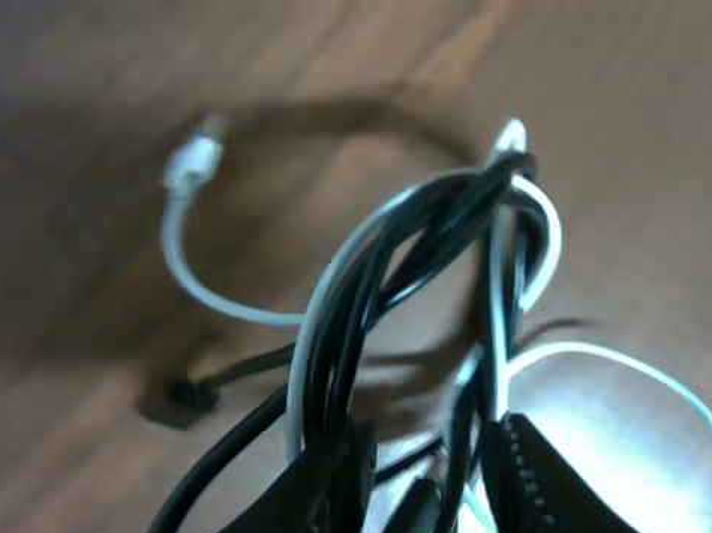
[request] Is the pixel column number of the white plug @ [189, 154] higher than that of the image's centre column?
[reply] no
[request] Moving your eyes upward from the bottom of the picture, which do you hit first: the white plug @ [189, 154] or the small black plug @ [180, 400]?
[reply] the small black plug
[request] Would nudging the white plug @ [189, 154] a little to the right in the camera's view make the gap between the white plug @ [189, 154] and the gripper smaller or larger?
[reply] smaller
